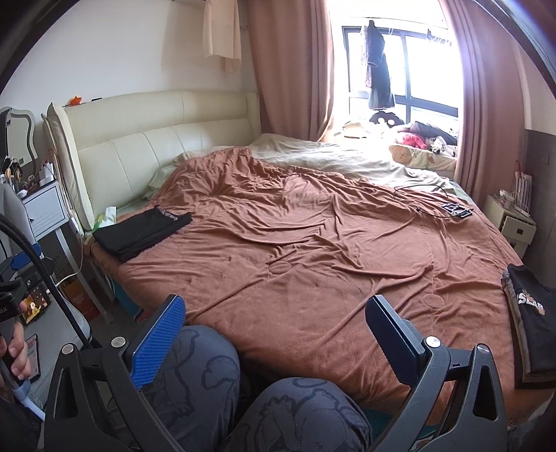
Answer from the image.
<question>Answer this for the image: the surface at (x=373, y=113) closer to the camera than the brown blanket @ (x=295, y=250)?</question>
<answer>No</answer>
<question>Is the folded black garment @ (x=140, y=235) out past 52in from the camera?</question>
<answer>No</answer>
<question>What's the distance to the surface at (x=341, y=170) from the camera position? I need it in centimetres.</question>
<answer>120.7cm</answer>
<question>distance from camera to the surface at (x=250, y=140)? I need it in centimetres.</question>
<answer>189.8cm</answer>
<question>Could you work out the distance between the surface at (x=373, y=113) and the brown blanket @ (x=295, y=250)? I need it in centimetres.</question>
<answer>216.9cm</answer>
